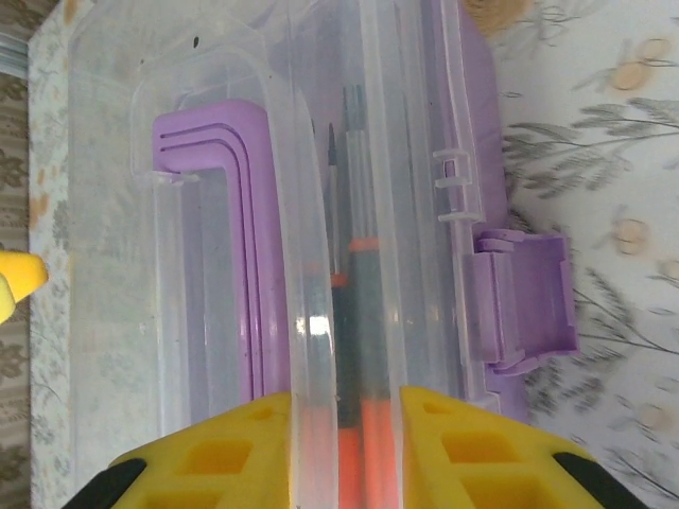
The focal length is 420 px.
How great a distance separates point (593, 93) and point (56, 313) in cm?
56.8

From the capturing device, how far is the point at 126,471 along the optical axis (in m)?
0.060

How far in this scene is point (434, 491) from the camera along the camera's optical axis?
57 millimetres

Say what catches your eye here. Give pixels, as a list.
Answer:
- clear lid (213, 319)

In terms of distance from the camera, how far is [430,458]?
0.063 m

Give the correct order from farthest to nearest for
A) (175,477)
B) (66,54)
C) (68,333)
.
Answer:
(66,54)
(68,333)
(175,477)

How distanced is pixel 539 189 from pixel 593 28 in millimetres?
67

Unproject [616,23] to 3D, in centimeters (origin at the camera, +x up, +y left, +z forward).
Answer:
(9.1, -10.8, 16.2)

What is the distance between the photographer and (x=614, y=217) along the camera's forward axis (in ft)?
0.524

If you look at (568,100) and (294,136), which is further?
(568,100)

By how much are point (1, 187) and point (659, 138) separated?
776 millimetres

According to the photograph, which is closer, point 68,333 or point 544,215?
point 544,215

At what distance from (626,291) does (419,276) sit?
100mm

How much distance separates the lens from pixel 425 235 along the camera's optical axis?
0.113 metres

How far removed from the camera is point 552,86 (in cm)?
17.5

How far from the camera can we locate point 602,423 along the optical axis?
159 mm

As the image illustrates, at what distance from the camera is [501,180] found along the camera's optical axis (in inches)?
7.06

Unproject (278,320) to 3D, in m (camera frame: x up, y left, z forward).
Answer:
(-0.015, 0.015, 0.096)
